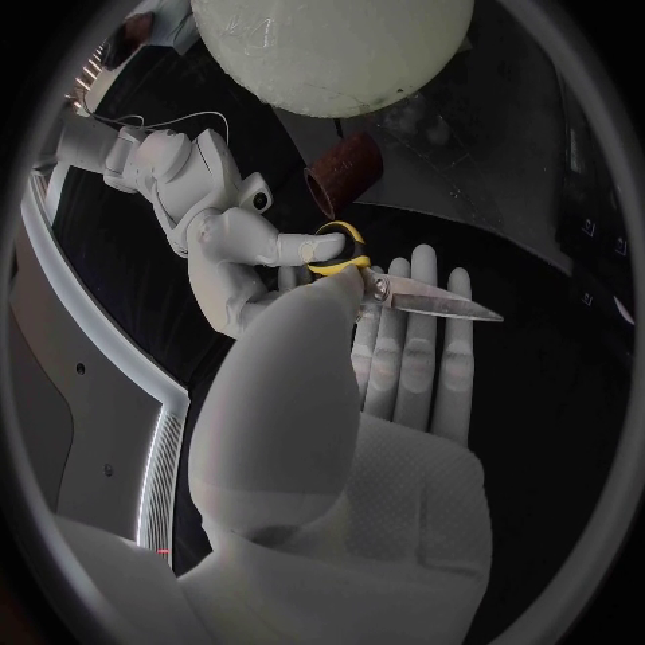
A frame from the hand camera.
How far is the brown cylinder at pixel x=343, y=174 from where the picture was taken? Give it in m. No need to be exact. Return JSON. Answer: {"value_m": 0.23}
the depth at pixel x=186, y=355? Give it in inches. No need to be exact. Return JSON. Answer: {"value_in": 48}
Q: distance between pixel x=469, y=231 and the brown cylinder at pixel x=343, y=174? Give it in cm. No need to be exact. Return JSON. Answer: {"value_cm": 18}
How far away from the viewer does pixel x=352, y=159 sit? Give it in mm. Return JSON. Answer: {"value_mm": 226}
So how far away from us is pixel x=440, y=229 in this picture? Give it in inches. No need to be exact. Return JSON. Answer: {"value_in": 8}
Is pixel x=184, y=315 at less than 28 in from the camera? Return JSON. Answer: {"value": false}
